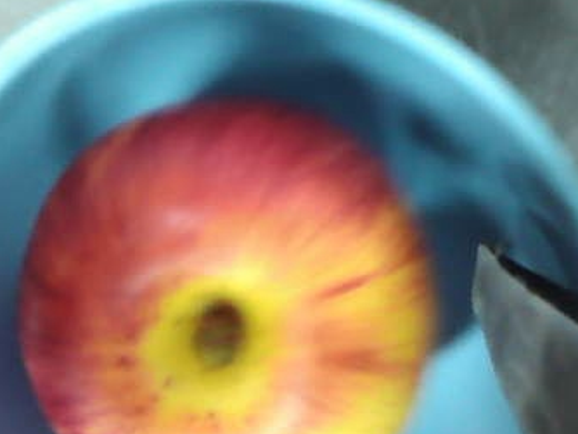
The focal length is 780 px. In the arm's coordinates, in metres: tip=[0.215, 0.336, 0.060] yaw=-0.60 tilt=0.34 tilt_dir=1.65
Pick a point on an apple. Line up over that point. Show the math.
Apple: pixel (229, 299)
Going straight down, the gripper lands at: (217, 270)
Error right in the picture: about 0.004 m
Error up in the picture: about -0.002 m
Picture right, in the arm's axes = (cos(yaw), sin(yaw)) = (cos(-0.60), sin(-0.60)) = (0.825, -0.565)
Picture up, in the arm's axes = (-sin(yaw), cos(yaw)) = (0.565, 0.825)
Move = error right * picture right + error up * picture up = 0.004 * (0.825, -0.565) + (-0.002) * (0.565, 0.825) = (0.002, -0.004) m
Target = tip + move = (0.215, 0.336) + (0.002, -0.004) = (0.217, 0.332) m
Distance to move = sqrt(0.002^2 + (-0.004)^2) = 0.004 m
Lined up already (within 0.02 m)? 0.004 < 0.02, so yes
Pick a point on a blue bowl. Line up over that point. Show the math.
Blue bowl: pixel (483, 173)
Going straight down, the gripper lands at: (217, 270)
Error right in the picture: about 0.045 m
Error up in the picture: about 0.016 m
Picture right, in the arm's axes = (cos(yaw), sin(yaw)) = (cos(-0.60), sin(-0.60)) = (0.825, -0.565)
Picture up, in the arm's axes = (-sin(yaw), cos(yaw)) = (0.565, 0.825)
Move = error right * picture right + error up * picture up = 0.045 * (0.825, -0.565) + 0.016 * (0.565, 0.825) = (0.046, -0.012) m
Target = tip + move = (0.215, 0.336) + (0.046, -0.012) = (0.261, 0.324) m
Distance to move = sqrt(0.046^2 + (-0.012)^2) = 0.048 m
Lined up already (within 0.02 m)? 0.048 >= 0.02, so no
